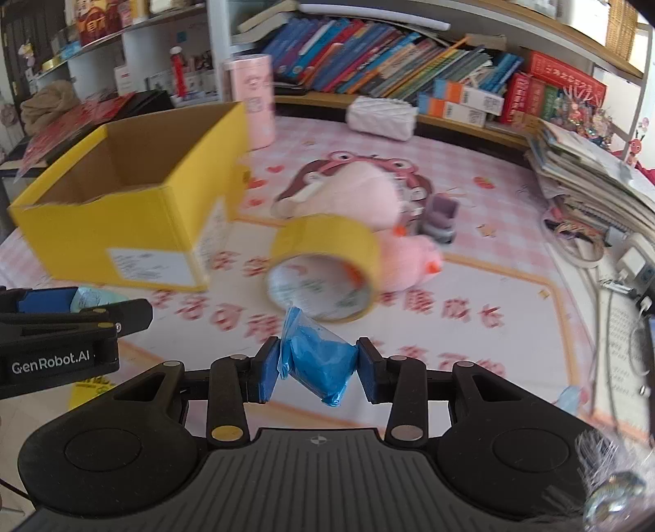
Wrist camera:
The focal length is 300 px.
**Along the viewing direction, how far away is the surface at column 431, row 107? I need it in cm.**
51.6

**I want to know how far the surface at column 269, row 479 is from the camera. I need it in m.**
0.044

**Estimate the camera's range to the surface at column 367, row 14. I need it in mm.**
446

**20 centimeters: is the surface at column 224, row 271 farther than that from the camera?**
Yep

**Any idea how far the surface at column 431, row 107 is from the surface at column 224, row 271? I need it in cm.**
51.1

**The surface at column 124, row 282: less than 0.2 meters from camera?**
Nope

